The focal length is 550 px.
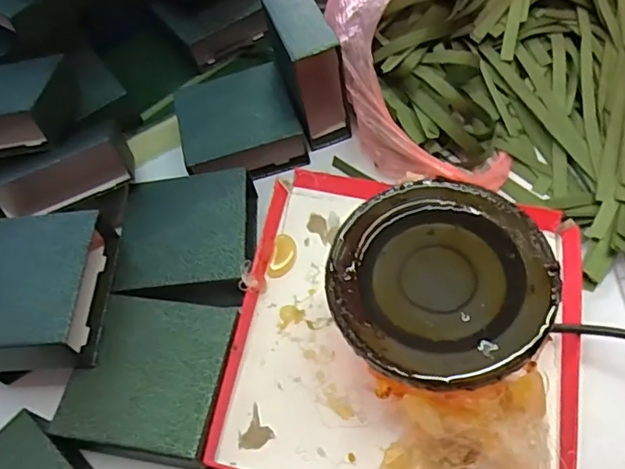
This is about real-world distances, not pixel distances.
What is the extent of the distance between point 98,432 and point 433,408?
18.7cm

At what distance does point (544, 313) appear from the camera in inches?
10.63

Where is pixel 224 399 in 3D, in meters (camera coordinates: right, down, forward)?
(-0.052, 0.097, 0.326)

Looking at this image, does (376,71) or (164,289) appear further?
(376,71)

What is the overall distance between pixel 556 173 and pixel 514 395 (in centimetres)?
18.6

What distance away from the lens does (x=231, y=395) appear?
33.8 centimetres

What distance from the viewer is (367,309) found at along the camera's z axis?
0.938 feet

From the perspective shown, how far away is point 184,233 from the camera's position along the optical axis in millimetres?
385

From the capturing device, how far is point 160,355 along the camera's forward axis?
1.088 ft

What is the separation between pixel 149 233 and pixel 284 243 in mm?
96

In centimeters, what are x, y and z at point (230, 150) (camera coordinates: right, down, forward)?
(-6.2, -6.3, 41.9)

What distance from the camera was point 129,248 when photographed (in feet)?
1.257

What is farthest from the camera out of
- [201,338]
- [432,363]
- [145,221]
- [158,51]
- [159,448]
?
[158,51]

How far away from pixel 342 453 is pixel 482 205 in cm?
16.2

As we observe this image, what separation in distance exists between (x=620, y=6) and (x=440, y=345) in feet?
1.150

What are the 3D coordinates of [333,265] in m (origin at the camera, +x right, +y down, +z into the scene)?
(0.011, 0.016, 0.296)

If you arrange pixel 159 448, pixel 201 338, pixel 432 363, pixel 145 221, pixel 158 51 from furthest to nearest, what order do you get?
pixel 158 51, pixel 145 221, pixel 201 338, pixel 159 448, pixel 432 363

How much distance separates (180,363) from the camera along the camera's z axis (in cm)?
32.8

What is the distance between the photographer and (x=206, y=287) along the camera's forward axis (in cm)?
35.7

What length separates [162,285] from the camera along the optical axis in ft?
1.178

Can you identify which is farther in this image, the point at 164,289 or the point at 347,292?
the point at 164,289

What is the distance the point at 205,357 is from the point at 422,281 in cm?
13.5

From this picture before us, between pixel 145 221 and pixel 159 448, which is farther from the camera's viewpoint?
pixel 145 221
